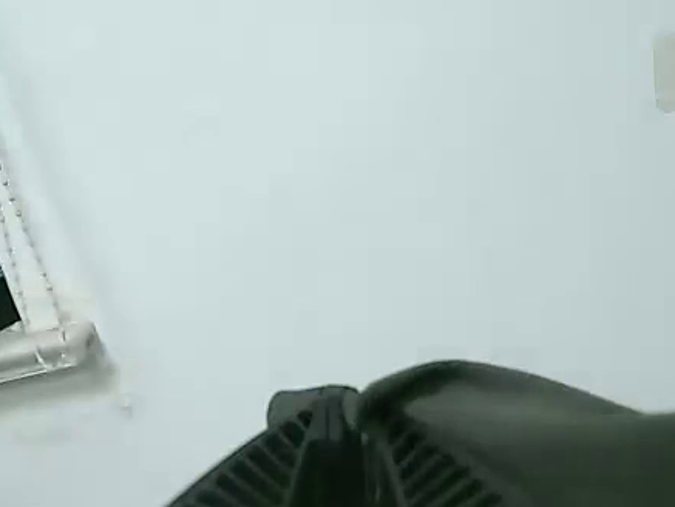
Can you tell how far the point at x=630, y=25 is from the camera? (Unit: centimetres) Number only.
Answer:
54.4
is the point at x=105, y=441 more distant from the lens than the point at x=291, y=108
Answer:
yes
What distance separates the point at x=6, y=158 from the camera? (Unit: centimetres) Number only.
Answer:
60.7
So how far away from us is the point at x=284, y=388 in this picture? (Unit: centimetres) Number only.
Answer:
63.9
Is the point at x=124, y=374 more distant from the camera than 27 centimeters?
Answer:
yes
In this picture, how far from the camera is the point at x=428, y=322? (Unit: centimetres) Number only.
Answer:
60.9
